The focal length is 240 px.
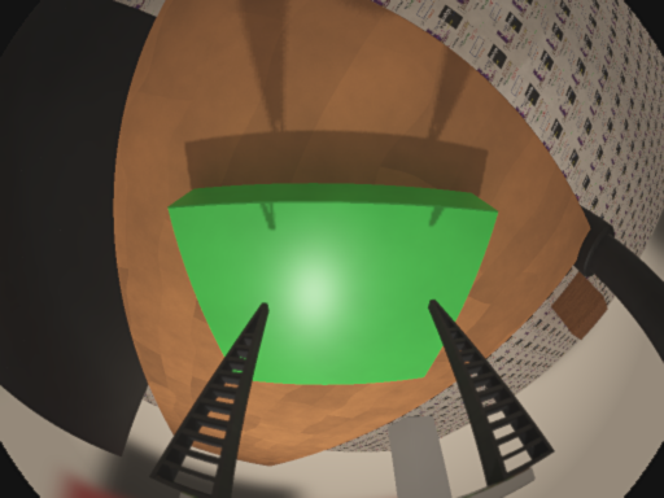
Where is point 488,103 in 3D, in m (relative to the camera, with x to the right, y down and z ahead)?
(0.120, -0.112, 0.131)

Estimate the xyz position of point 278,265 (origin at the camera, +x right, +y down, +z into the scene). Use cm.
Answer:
(-3.5, 1.1, 15.2)

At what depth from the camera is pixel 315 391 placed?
0.325 metres

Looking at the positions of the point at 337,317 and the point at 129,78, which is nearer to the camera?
the point at 337,317

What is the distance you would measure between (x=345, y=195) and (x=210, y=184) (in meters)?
0.104

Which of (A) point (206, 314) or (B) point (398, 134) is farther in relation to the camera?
(A) point (206, 314)

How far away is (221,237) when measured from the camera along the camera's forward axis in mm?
141

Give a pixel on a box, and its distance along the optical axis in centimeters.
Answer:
(332,272), 15.6 centimeters

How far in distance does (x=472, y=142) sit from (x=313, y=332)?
0.652 ft

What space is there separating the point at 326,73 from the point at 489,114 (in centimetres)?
12.6

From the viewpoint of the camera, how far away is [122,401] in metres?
0.619

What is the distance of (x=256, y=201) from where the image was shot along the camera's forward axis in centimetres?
13.1

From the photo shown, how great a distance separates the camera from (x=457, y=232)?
14.3 centimetres

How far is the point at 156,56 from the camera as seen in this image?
0.337 feet

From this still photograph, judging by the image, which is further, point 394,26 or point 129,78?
point 129,78

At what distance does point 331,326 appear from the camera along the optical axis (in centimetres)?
18.4

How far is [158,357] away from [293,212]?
14.52 inches

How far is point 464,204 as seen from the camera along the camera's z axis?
141mm
